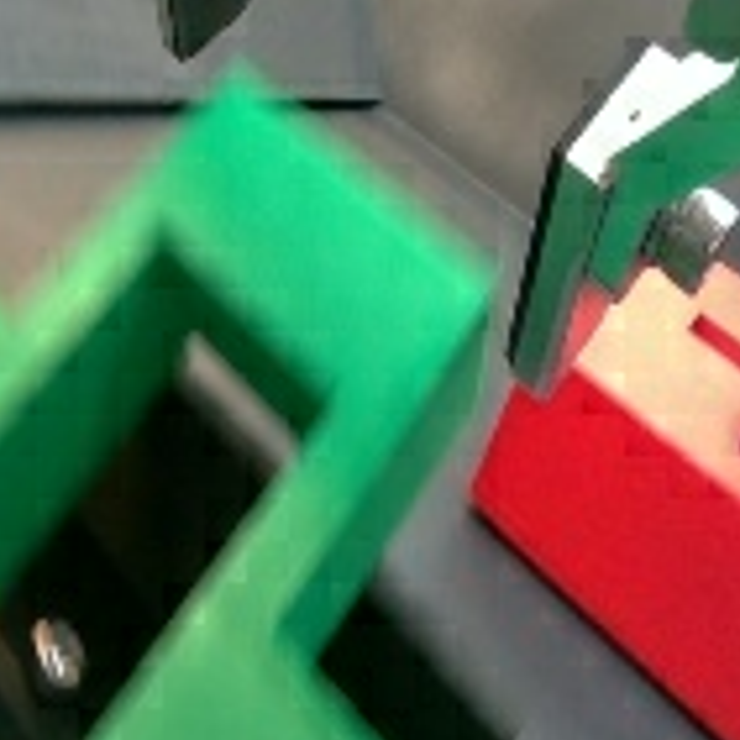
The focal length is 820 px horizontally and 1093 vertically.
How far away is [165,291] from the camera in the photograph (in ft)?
0.490

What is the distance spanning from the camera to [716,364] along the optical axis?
12.37 inches

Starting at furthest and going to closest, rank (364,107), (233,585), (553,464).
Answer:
(364,107), (553,464), (233,585)

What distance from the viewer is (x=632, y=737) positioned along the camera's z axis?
237 mm

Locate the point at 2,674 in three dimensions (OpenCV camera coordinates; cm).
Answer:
(-7.0, 4.4, 15.3)

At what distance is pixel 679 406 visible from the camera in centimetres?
26.5

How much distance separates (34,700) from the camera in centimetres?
15.2

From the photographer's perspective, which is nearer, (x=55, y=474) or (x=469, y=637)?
(x=55, y=474)

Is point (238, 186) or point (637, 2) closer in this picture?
point (238, 186)

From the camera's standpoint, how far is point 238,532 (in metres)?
0.161

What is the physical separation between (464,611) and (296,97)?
32.6 centimetres

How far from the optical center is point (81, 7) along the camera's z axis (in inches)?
14.32

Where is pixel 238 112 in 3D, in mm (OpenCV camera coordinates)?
(-25, -36, 151)

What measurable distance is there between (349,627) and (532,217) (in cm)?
44.1

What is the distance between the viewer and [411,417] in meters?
0.126

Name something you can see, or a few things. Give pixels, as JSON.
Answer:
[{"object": "fixture", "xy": [196, 569]}]

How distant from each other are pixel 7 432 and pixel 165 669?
0.141 ft

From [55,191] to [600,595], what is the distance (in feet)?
0.729
